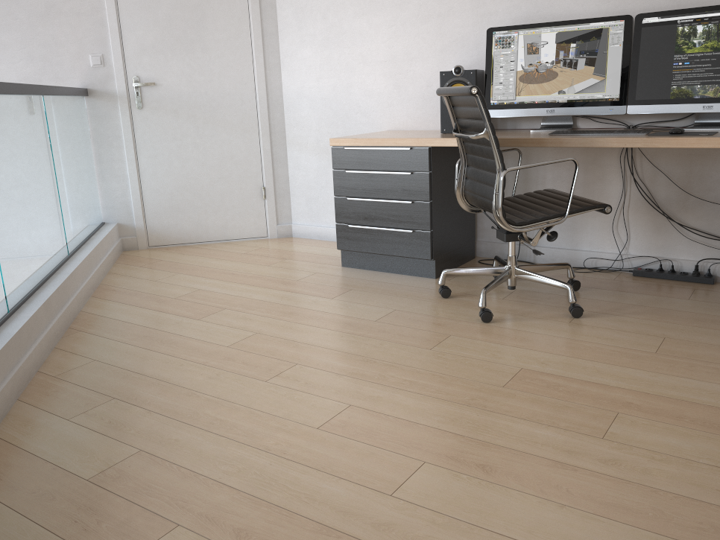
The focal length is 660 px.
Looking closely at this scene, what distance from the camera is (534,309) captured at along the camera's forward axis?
300 cm

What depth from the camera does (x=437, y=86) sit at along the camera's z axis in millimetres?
3869

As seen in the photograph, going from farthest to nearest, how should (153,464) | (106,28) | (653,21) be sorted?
1. (106,28)
2. (653,21)
3. (153,464)

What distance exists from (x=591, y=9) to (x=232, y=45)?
229cm

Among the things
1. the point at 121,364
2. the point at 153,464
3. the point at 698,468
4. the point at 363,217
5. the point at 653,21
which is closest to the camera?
the point at 698,468

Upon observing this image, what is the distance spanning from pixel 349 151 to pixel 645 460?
232 cm

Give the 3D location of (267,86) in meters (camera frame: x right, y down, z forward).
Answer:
(-0.63, -1.26, 4.50)

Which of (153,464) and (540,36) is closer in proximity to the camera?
(153,464)

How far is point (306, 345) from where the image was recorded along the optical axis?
8.85 ft

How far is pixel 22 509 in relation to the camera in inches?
66.2

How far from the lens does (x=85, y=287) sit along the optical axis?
3425 mm

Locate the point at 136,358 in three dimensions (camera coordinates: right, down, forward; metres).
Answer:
(-0.89, 0.35, 2.64)

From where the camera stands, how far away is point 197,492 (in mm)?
1721

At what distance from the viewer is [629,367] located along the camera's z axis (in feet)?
7.70

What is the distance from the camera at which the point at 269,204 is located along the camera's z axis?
470 cm

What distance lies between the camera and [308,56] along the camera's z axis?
4.33 meters

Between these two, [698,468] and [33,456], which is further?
[33,456]

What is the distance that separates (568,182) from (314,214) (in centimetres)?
179

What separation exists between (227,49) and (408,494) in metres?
3.55

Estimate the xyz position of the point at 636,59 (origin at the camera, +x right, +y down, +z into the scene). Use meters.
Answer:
(1.31, -1.00, 3.13)

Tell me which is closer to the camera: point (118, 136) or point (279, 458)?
point (279, 458)

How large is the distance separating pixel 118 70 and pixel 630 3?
309cm

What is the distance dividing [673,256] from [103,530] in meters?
2.92
